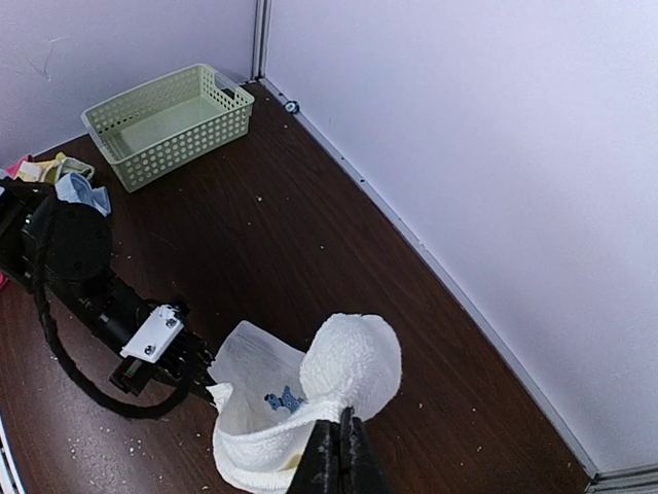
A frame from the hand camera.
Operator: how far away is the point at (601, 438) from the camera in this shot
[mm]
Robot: 387mm
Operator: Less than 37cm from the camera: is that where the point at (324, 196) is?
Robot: no
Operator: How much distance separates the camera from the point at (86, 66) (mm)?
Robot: 543mm
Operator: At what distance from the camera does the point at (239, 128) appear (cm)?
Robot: 63.4cm
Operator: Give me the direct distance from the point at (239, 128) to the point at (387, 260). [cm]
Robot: 37.7cm
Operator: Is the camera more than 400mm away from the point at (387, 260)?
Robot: yes
